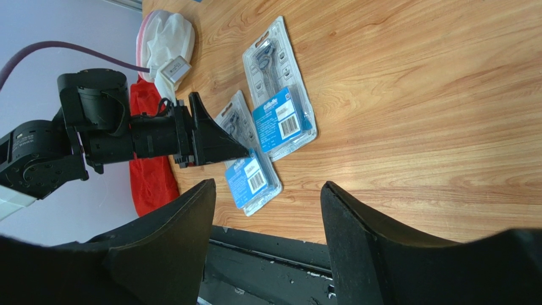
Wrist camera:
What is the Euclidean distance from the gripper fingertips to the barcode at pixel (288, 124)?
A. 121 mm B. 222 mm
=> B
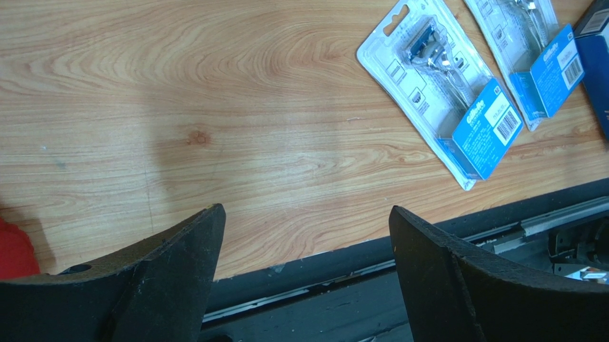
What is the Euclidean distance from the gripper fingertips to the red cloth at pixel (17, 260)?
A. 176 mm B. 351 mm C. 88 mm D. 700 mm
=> A
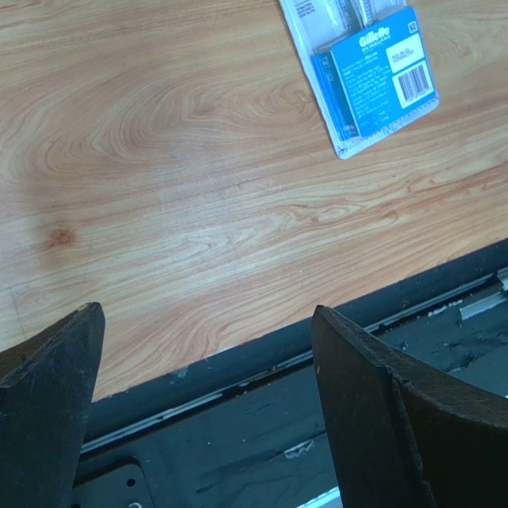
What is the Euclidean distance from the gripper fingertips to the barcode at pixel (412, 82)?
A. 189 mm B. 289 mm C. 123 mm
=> B
